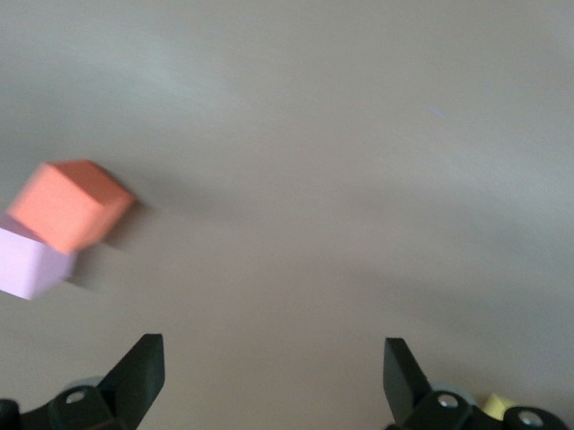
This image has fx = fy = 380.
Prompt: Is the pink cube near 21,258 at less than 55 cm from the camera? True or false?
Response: True

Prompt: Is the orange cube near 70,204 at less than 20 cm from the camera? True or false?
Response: False

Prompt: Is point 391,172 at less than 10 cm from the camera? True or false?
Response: False

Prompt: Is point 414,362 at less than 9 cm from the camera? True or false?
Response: False

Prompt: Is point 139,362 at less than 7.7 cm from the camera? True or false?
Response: False

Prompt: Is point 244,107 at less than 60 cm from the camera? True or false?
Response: True

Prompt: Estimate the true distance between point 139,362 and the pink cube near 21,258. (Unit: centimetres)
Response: 29.1

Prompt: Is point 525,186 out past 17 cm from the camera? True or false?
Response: True

